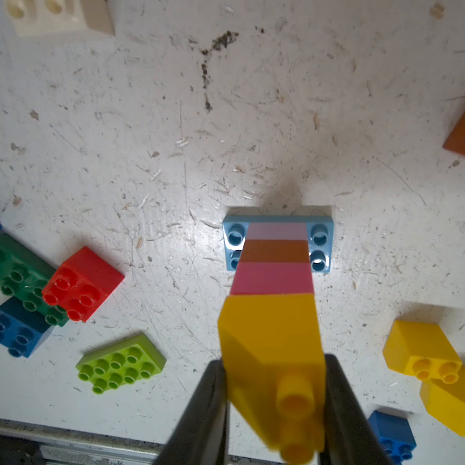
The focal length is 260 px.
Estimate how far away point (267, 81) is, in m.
0.128
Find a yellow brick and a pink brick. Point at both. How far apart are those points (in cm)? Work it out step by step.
Yellow brick: at (419, 352), depth: about 16.0 cm
Pink brick: at (274, 231), depth: about 14.1 cm
Gap across the image: about 11.3 cm
Depth gap = 16.0 - 14.1 = 1.9 cm
Distance = sqrt(gap across the image^2 + depth gap^2) = sqrt(11.3^2 + 1.9^2) = 11.5 cm
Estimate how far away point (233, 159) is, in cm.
14.2
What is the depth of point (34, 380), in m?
0.215
